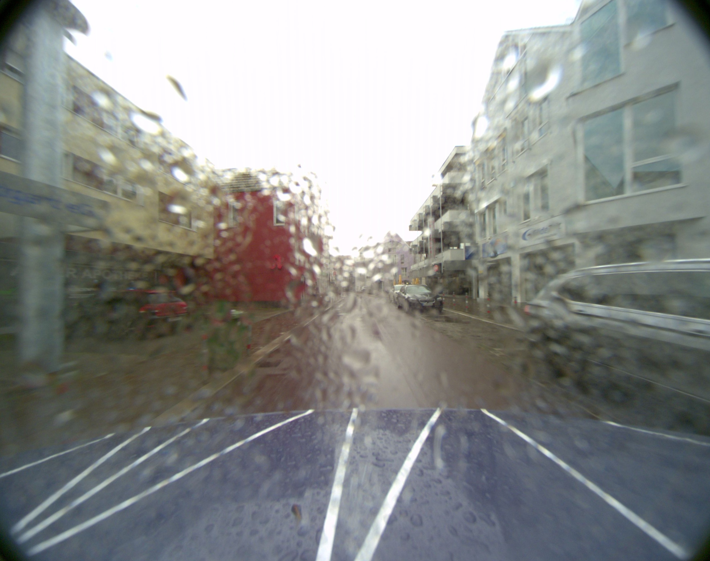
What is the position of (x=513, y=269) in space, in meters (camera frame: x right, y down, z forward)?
(8.60, -0.73, 13.65)

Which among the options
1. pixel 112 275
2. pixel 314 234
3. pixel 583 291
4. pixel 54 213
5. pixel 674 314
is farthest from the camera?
pixel 314 234

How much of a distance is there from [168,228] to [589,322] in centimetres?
1790

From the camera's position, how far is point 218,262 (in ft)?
58.8

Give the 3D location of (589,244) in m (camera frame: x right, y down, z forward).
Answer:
(8.46, -1.42, 9.06)

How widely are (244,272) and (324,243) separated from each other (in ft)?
43.1

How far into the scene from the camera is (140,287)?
1265 cm

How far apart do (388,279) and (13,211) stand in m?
54.7

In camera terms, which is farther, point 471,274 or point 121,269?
point 471,274

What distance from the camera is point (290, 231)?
1739 centimetres

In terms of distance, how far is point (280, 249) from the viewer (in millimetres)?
17470

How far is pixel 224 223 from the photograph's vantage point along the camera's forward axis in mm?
17927

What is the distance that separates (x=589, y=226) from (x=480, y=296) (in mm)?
10893

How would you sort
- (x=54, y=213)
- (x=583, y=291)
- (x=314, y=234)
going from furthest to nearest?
1. (x=314, y=234)
2. (x=54, y=213)
3. (x=583, y=291)

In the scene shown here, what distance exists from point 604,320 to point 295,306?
16348mm

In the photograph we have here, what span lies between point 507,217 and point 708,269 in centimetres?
997

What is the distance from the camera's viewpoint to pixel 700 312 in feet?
7.07

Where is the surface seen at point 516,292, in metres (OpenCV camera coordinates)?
(8.62, 0.48, 13.45)

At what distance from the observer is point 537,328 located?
374 centimetres

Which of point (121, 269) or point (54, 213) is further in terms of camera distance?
point (121, 269)

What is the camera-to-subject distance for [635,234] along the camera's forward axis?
7350mm

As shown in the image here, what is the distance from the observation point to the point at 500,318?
10.4m

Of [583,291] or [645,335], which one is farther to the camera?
[583,291]
